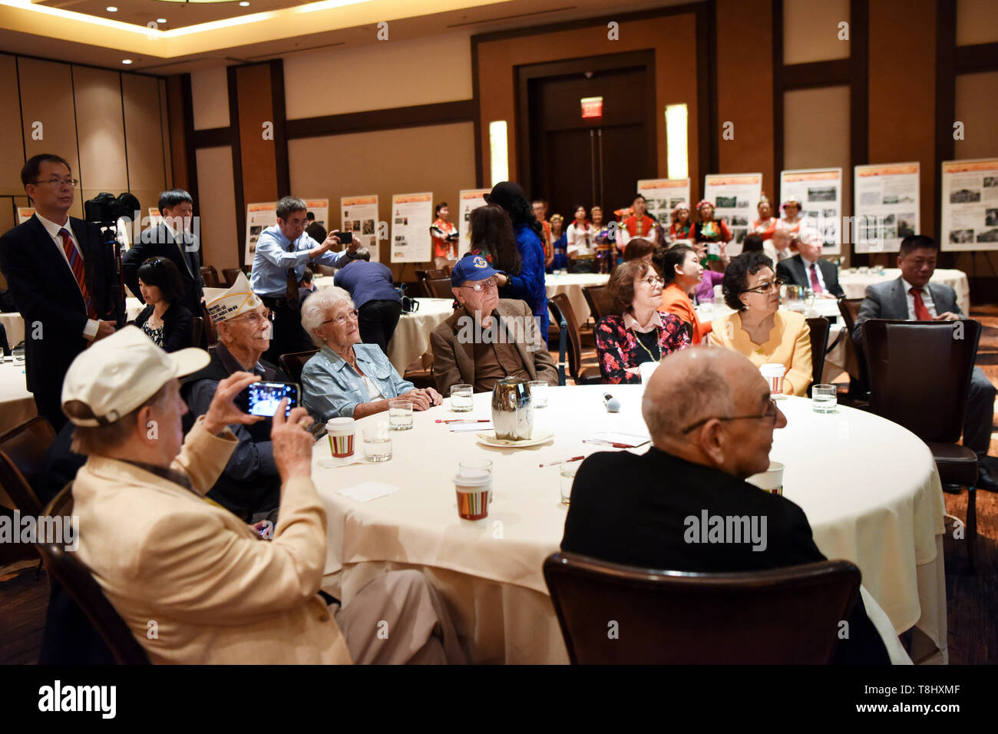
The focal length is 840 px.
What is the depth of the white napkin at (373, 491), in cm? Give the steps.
Edge pixels: (340, 492), (398, 488)
Physical size ≈ 14.7 cm
Size in pixels = sqrt((398 - 340)^2 + (492 - 488)^2) = 58 px
Depth = focal length * physical size / size in pixels = 840 * 14.7 / 58 = 212.9 cm
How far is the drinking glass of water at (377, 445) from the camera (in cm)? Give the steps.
Edge pixels: (377, 423), (377, 462)
Physical size ≈ 11.2 cm
Size in pixels = 462 - 423 = 39 px
Depth = focal length * physical size / size in pixels = 840 * 11.2 / 39 = 241.2 cm
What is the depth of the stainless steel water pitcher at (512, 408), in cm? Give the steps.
Edge pixels: (512, 376), (512, 440)
Physical size ≈ 18.9 cm
Size in pixels = 440 - 376 = 64 px
Depth = focal length * physical size / size in pixels = 840 * 18.9 / 64 = 248.1 cm
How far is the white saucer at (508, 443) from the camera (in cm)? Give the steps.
Edge pixels: (477, 441), (553, 440)
Physical size ≈ 22.9 cm
Size in pixels = sqrt((553 - 477)^2 + (441 - 440)^2) = 76 px
Depth = focal length * physical size / size in pixels = 840 * 22.9 / 76 = 253.1 cm
